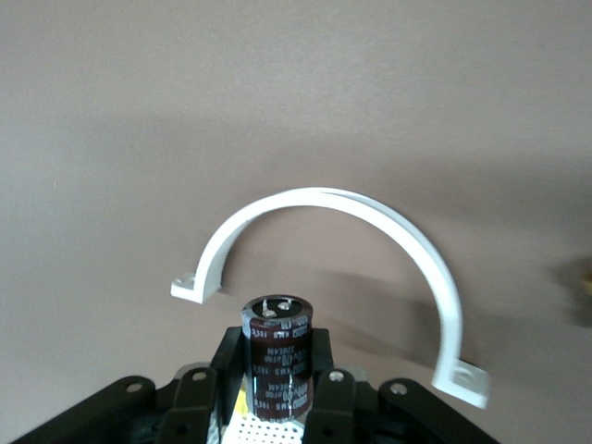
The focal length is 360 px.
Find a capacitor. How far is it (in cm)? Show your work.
Position in the image: (276, 368)
Edges: (276, 295), (278, 421)
Size in the image = √((278 − 276)² + (421 − 295)²) = 126 px
Physical size ≈ 5.3 cm
Distance = focal length × physical size / size in the image = 360 × 5.3 / 126 = 15.1 cm
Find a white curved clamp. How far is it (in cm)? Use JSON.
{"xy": [370, 208], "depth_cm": 18.2}
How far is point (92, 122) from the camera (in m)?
0.261
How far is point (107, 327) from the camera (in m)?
0.308
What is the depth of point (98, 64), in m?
0.247
